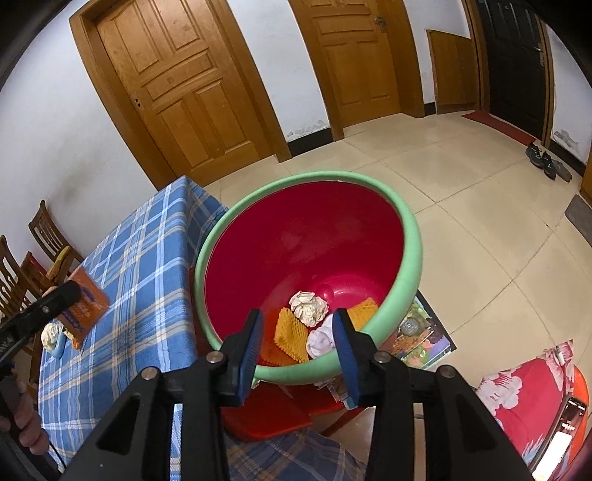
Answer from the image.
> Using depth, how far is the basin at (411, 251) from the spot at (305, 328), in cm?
28.8 centimeters
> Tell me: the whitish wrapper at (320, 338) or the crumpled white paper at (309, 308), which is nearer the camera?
the whitish wrapper
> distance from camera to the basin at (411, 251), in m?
0.150 meters
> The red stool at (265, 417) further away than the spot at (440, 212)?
no
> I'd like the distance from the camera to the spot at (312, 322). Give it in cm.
39.4 centimeters
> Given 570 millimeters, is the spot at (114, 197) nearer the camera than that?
no
